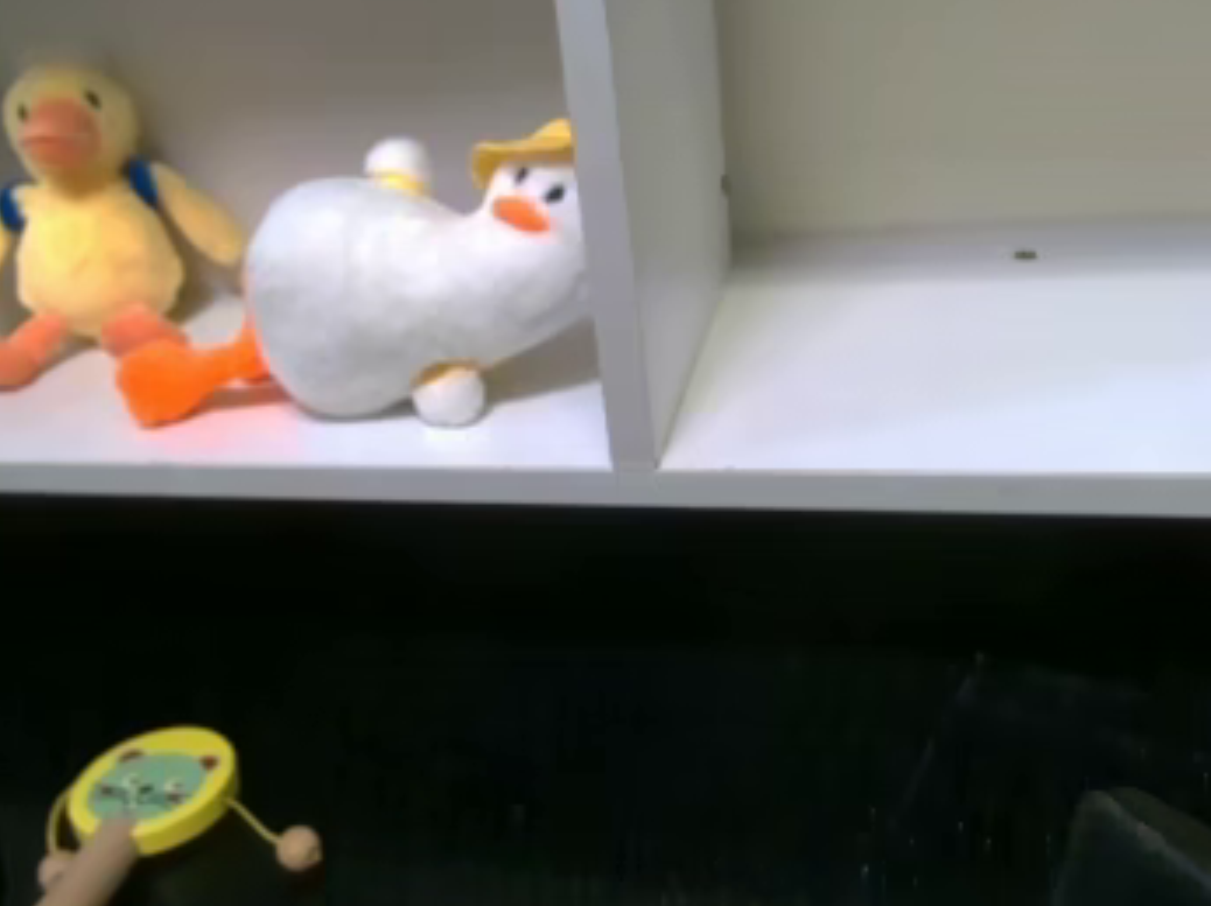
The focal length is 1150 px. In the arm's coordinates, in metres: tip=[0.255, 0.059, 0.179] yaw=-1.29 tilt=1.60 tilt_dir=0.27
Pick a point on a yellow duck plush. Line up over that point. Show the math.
Yellow duck plush: pixel (78, 215)
Where the gripper would land: below the image
Error right in the image ≈ -0.197 m
Error up in the image ≈ 0.371 m
Image right, in the arm's axes = (cos(yaw), sin(yaw)) = (cos(-1.29), sin(-1.29)) = (0.277, -0.961)
Image up, in the arm's axes = (-sin(yaw), cos(yaw)) = (0.961, 0.277)
Move = error right × image right + error up × image up = -0.197 × (0.277, -0.961) + 0.371 × (0.961, 0.277) = (0.302, 0.292) m
New position = tip + move = (0.255, 0.059) + (0.302, 0.292) = (0.557, 0.351) m
Distance to move = √(0.302² + 0.292²) = 0.420 m
Lined up before moving (within 0.02 m)? 0.420 ≥ 0.02, so no
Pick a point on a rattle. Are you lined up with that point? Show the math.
Rattle: pixel (148, 795)
Where the gripper would land: below the image
Error right in the image ≈ -0.147 m
Error up in the image ≈ 0.184 m
Image right, in the arm's axes = (cos(yaw), sin(yaw)) = (cos(-1.29), sin(-1.29)) = (0.277, -0.961)
Image up, in the arm's axes = (-sin(yaw), cos(yaw)) = (0.961, 0.277)
Move = error right × image right + error up × image up = -0.147 × (0.277, -0.961) + 0.184 × (0.961, 0.277) = (0.136, 0.192) m
New position = tip + move = (0.255, 0.059) + (0.136, 0.192) = (0.391, 0.251) m
Distance to move = √(0.136² + 0.192²) = 0.235 m
Lined up (within 0.02 m)? 0.235 ≥ 0.02, so no
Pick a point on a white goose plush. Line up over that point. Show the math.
White goose plush: pixel (404, 292)
Where the gripper would land: below the image
Error right in the image ≈ -0.052 m
Error up in the image ≈ 0.254 m
Image right, in the arm's axes = (cos(yaw), sin(yaw)) = (cos(-1.29), sin(-1.29)) = (0.277, -0.961)
Image up, in the arm's axes = (-sin(yaw), cos(yaw)) = (0.961, 0.277)
Move = error right × image right + error up × image up = -0.052 × (0.277, -0.961) + 0.254 × (0.961, 0.277) = (0.230, 0.120) m
New position = tip + move = (0.255, 0.059) + (0.230, 0.120) = (0.485, 0.179) m
Distance to move = √(0.230² + 0.120²) = 0.259 m
Lined up before moving (within 0.02 m)? 0.259 ≥ 0.02, so no
